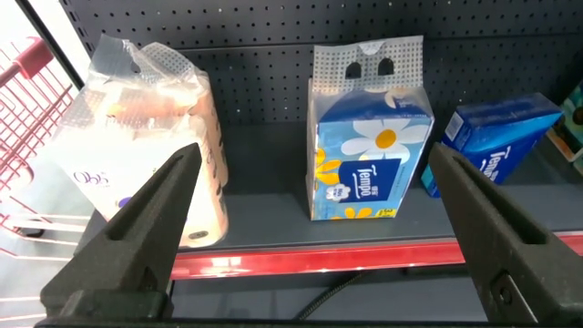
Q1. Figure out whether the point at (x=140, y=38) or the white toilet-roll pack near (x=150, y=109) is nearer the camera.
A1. white toilet-roll pack near (x=150, y=109)

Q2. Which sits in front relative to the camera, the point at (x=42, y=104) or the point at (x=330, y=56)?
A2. point at (x=330, y=56)

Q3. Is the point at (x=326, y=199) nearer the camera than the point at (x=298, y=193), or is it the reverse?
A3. point at (x=326, y=199)

